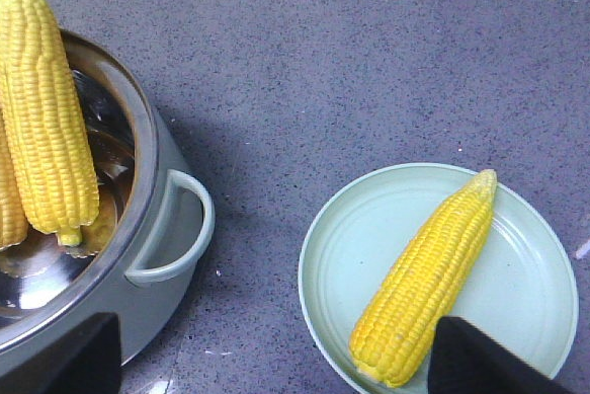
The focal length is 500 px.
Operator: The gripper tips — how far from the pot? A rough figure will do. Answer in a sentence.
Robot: It's 0.33 m.
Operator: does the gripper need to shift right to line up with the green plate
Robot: Yes
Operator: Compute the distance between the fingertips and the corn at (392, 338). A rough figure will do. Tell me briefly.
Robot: approx 0.23 m
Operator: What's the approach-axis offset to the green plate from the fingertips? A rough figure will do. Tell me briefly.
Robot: 0.24 m in the pointing direction.
